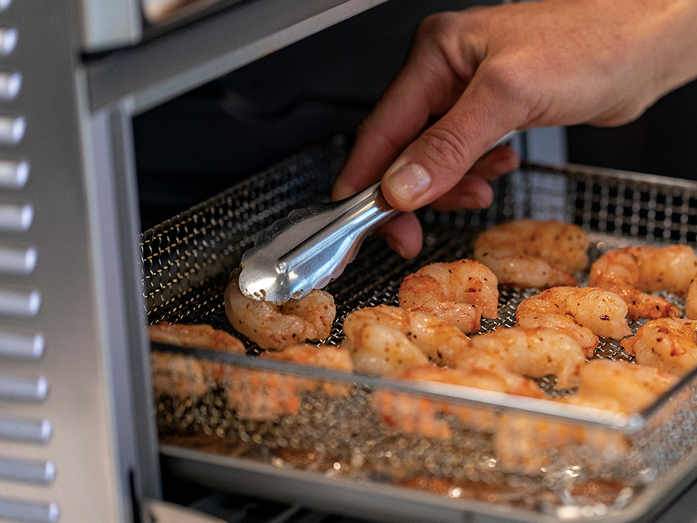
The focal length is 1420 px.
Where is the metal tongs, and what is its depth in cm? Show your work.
Location: (314, 246)
Edges: (241, 289), (514, 131)
Size in the image = √((514 − 241)² + (289 − 131)²) = 315 px
Physical size ≈ 16.0 cm
Distance = focal length × physical size ÷ size in the image = 1420 × 16.0 ÷ 315 = 72.1 cm
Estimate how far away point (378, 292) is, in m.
0.80
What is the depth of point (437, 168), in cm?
76.4
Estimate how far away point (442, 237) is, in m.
0.90
